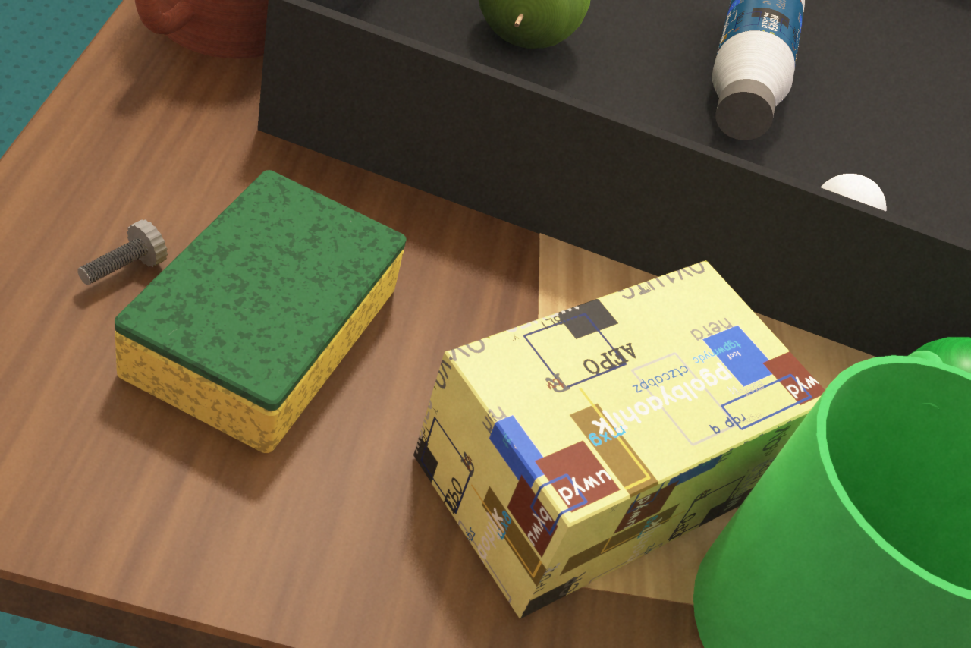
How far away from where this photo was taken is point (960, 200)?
2.023ft

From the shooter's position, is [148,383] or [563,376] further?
[148,383]

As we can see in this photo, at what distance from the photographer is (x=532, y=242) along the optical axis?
521 millimetres

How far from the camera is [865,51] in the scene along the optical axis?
2.310 feet

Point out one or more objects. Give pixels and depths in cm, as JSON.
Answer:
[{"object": "box", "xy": [608, 429], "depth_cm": 37.0}, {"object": "sponge", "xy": [259, 309], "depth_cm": 41.3}]

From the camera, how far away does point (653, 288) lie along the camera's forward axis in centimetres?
42.1

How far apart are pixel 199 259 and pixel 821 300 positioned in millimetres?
278

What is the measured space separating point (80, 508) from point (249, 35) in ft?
0.90

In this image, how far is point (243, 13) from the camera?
1.784ft

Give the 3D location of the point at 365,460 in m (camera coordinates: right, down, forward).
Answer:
(-0.046, 0.052, 0.420)

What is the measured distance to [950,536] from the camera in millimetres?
399

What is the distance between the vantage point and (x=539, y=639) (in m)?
0.39

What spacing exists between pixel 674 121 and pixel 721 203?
135 mm

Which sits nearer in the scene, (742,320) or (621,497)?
(621,497)

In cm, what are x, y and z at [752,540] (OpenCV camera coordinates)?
(8.9, 7.2, 36.7)

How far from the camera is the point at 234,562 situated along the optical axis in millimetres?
380

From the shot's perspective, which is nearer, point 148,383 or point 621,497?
point 621,497

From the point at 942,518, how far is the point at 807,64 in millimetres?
362
